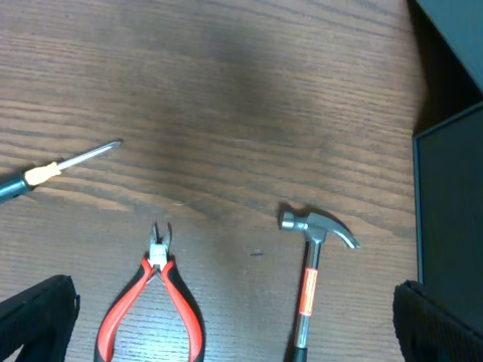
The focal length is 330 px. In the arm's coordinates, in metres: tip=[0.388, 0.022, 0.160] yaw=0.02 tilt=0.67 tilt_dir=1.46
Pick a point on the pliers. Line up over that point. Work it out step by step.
Pliers: pixel (180, 303)
Going straight down, the gripper lands at: (212, 267)
Offset right in the image ≈ -0.024 m
Offset up in the image ≈ -0.026 m
Image right, in the arm's axes = (cos(yaw), sin(yaw)) = (cos(0.02), sin(0.02)) = (1.000, 0.020)
Image up, in the arm's axes = (-sin(yaw), cos(yaw)) = (-0.020, 1.000)
Move = offset right · image right + offset up · image up = -0.024 · (1.000, 0.020) + (-0.026) · (-0.020, 1.000) = (-0.023, -0.026) m
New position = tip + move = (0.388, 0.022) + (-0.023, -0.026) = (0.365, -0.004) m
Distance to move = √((-0.023)² + (-0.026)²) = 0.035 m
Lined up already (within 0.02 m)? 0.035 ≥ 0.02, so no
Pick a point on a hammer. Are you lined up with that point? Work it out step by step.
Hammer: pixel (312, 263)
Going straight down, the gripper lands at: (212, 267)
Offset right in the image ≈ 0.079 m
Offset up in the image ≈ 0.003 m
Image right, in the arm's axes = (cos(yaw), sin(yaw)) = (cos(0.02), sin(0.02)) = (1.000, 0.020)
Image up, in the arm's axes = (-sin(yaw), cos(yaw)) = (-0.020, 1.000)
Move = offset right · image right + offset up · image up = 0.079 · (1.000, 0.020) + 0.003 · (-0.020, 1.000) = (0.079, 0.005) m
New position = tip + move = (0.388, 0.022) + (0.079, 0.005) = (0.467, 0.027) m
Distance to move = √(0.079² + 0.005²) = 0.079 m
Lined up (within 0.02 m)? 0.079 ≥ 0.02, so no
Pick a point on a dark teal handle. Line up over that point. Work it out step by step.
Dark teal handle: pixel (8, 186)
Going straight down, the gripper lands at: (212, 267)
Offset right in the image ≈ -0.155 m
Offset up in the image ≈ 0.059 m
Image right, in the arm's axes = (cos(yaw), sin(yaw)) = (cos(0.02), sin(0.02)) = (1.000, 0.020)
Image up, in the arm's axes = (-sin(yaw), cos(yaw)) = (-0.020, 1.000)
Move = offset right · image right + offset up · image up = -0.155 · (1.000, 0.020) + 0.059 · (-0.020, 1.000) = (-0.156, 0.056) m
New position = tip + move = (0.388, 0.022) + (-0.156, 0.056) = (0.232, 0.078) m
Distance to move = √((-0.156)² + 0.056²) = 0.166 m
Lined up already (within 0.02 m)? 0.166 ≥ 0.02, so no
